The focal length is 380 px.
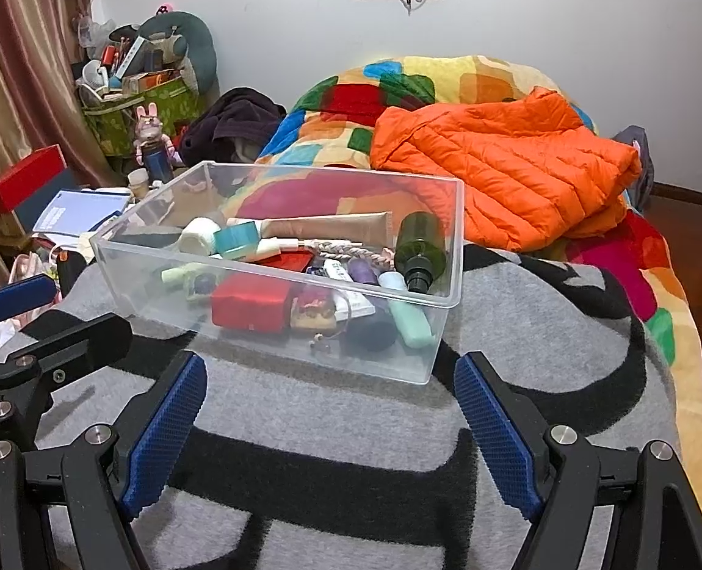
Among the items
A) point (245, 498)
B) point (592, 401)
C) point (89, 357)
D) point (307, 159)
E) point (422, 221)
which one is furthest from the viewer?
point (307, 159)

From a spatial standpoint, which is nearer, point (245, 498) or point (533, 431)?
point (533, 431)

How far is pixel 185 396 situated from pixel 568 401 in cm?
22.4

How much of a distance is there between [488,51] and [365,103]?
3.404 ft

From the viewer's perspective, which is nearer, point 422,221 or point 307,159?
point 422,221

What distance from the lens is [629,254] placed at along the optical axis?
50.4 cm

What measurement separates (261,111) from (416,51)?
92.5 centimetres

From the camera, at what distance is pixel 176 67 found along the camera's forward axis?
1.535m

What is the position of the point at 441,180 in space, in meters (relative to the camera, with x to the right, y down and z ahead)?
(0.077, -0.087, 0.303)

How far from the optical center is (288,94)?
5.735 ft

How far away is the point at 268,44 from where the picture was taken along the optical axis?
1.570 m

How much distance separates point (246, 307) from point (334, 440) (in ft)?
0.315

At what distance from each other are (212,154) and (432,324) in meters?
1.009

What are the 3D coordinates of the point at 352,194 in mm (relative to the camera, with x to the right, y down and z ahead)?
(2, -80, 330)

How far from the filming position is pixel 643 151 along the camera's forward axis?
122.3cm

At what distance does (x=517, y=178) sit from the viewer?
1.629 feet

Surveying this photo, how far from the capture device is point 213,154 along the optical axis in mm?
1007

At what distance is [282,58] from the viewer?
5.302ft

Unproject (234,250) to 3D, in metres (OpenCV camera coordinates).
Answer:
(-0.098, -0.028, 0.306)

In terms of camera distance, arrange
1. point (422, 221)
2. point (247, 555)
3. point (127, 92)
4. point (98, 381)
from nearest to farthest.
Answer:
point (247, 555) → point (98, 381) → point (422, 221) → point (127, 92)

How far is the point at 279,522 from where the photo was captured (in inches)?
6.26

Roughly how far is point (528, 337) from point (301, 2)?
1.815 meters

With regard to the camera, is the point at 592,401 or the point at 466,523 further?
the point at 592,401
